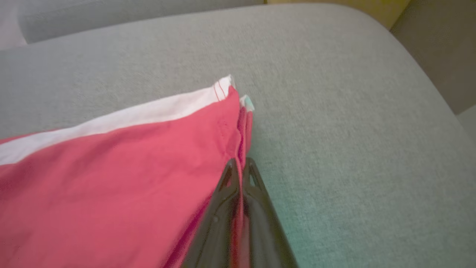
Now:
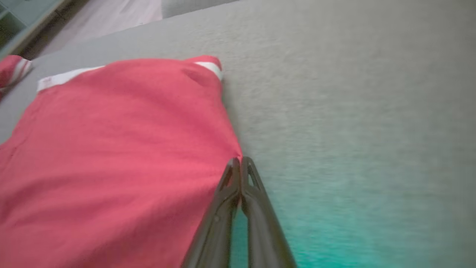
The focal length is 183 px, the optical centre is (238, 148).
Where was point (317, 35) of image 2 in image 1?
[145, 77]
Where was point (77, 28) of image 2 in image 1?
out of view
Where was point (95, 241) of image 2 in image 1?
out of view
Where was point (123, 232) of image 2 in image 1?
out of view
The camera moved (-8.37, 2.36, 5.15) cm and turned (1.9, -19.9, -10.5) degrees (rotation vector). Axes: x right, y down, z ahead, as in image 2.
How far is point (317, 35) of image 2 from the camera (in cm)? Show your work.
In image 1: (145, 77)
Lens distortion: small
With the camera's turn undone = (145, 77) rotated by (-1.9, 19.9, 10.5) degrees = (228, 81)
Shift in x = 228 - 317 = -89 px
Pixels from centre = 228 - 238 = -10 px
Depth = (focal length · move right - pixels from centre · move ahead) / shift = (183 · (-8.37) - (-10) · 5.15) / (-89) = (-1531.71 - (-51.5)) / (-89) = -1480.21 / (-89) = 16.6 cm
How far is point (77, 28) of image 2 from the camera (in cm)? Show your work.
In image 1: out of view, so can't triangulate
Estimated depth ≈ 162.0 cm
